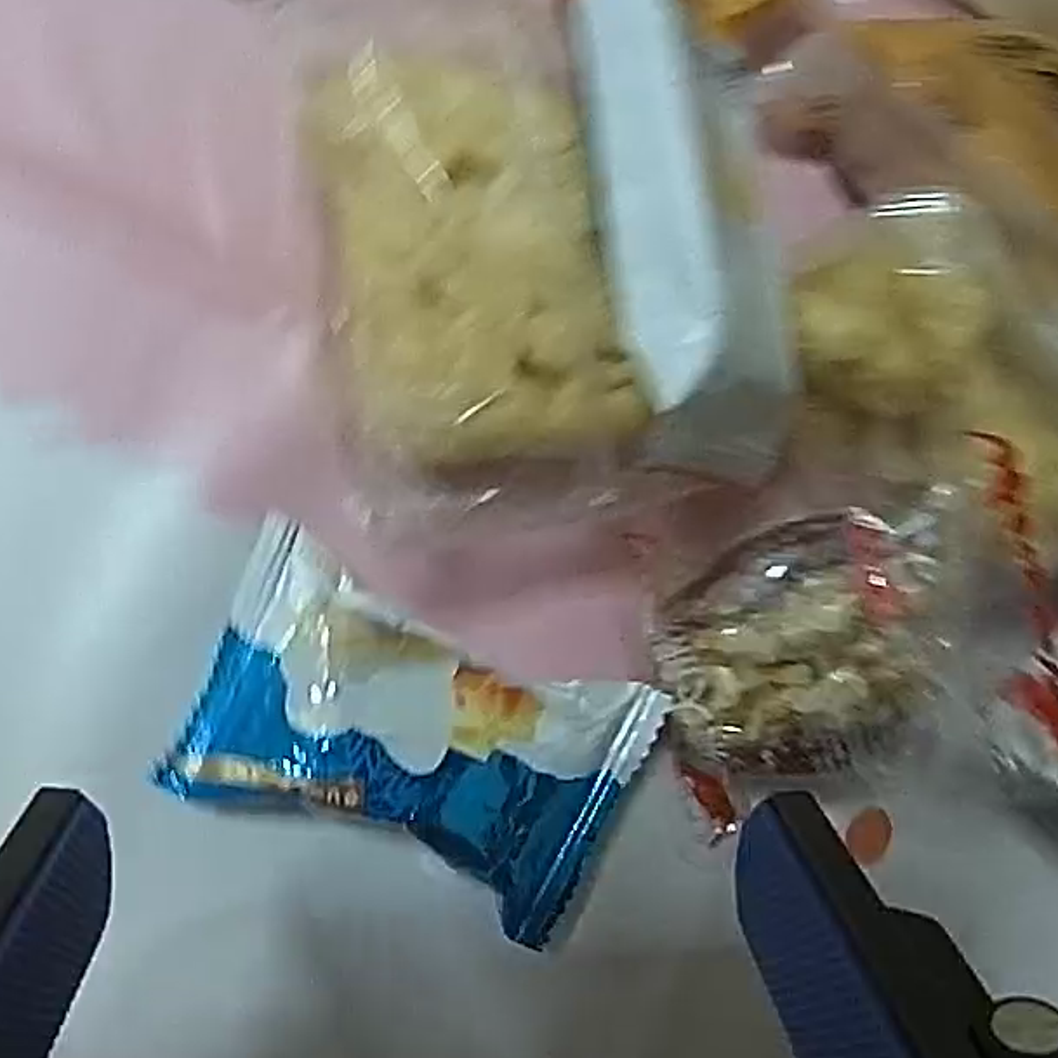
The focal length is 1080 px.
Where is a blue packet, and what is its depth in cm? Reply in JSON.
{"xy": [334, 702], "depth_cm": 19.2}
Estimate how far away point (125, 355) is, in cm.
19.1
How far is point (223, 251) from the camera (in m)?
0.196
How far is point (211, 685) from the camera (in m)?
0.189
